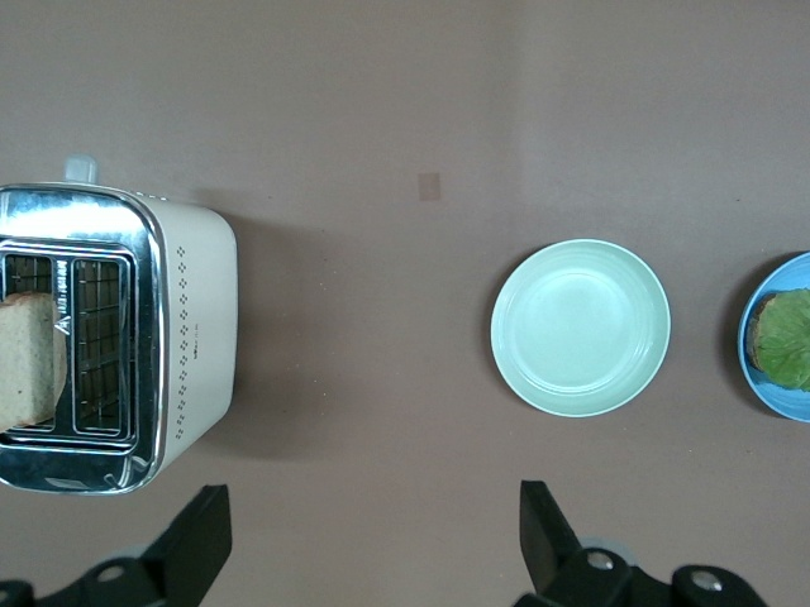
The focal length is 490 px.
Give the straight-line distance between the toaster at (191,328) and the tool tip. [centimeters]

Approximately 31.6 centimeters

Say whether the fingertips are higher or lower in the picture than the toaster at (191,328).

Lower

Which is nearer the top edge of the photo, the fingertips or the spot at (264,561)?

The fingertips

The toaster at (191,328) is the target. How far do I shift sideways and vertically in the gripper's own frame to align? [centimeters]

Left by 17.8 centimeters / up by 2.3 centimeters

